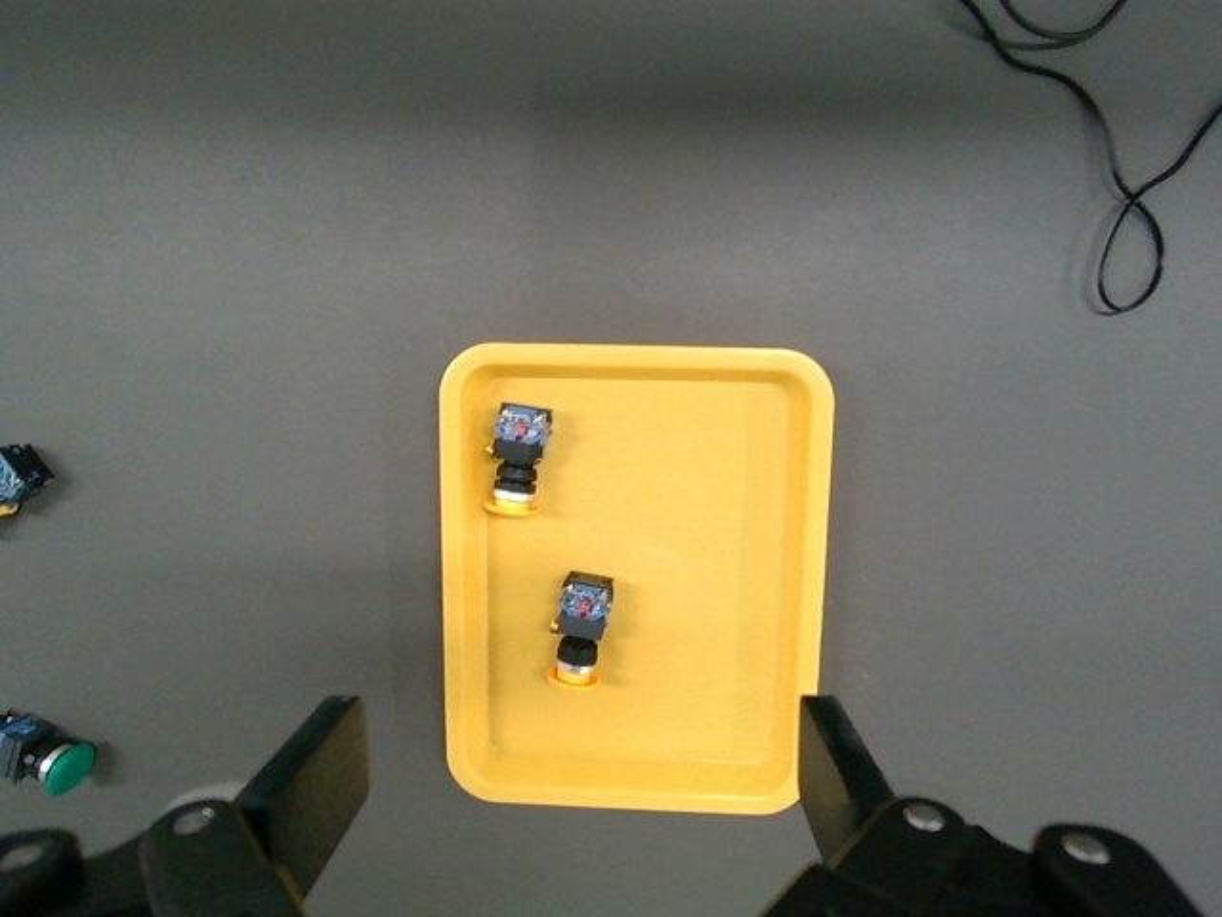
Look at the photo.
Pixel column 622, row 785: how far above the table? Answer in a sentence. Its height is 2.4 centimetres.
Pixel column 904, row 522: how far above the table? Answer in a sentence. It's 0.0 centimetres up.
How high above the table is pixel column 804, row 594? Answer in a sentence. Its height is 2.8 centimetres.
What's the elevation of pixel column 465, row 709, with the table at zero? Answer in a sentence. Its height is 2.6 centimetres.
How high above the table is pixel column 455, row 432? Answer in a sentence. It's 3.0 centimetres up.
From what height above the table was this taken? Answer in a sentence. It's 52.8 centimetres up.
